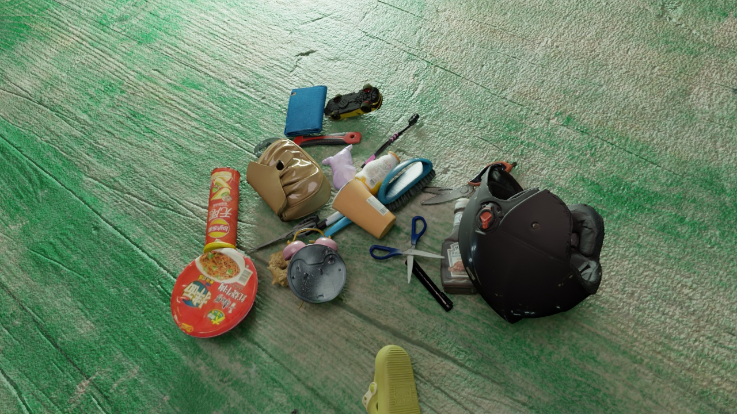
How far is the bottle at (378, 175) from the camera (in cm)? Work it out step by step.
Opposite edges: (396, 154), (365, 186)
Actual size across the view ≈ 9.9 cm
Size in pixels = √((396 - 365)² + (186 - 154)²) = 45 px
Focal length ≈ 530 px
Distance from the camera = focal length × actual size / size in pixels = 530 × 9.9 / 45 = 116.6 cm
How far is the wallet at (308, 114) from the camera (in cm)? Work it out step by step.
Opposite edges: (305, 87), (305, 135)
Actual size across the view ≈ 11.9 cm
Size in pixels = 135 - 87 = 48 px
Distance from the camera = focal length × actual size / size in pixels = 530 × 11.9 / 48 = 131.4 cm
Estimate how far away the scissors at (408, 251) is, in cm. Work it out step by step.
Opposite edges: (372, 257), (425, 221)
Actual size across the view ≈ 12.9 cm
Size in pixels = √((425 - 372)² + (257 - 221)²) = 64 px
Distance from the camera = focal length × actual size / size in pixels = 530 × 12.9 / 64 = 106.8 cm
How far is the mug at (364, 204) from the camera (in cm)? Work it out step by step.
Opposite edges: (340, 190), (391, 227)
Actual size across the view ≈ 13.3 cm
Size in pixels = √((391 - 340)² + (227 - 190)²) = 63 px
Distance from the camera = focal length × actual size / size in pixels = 530 × 13.3 / 63 = 111.9 cm
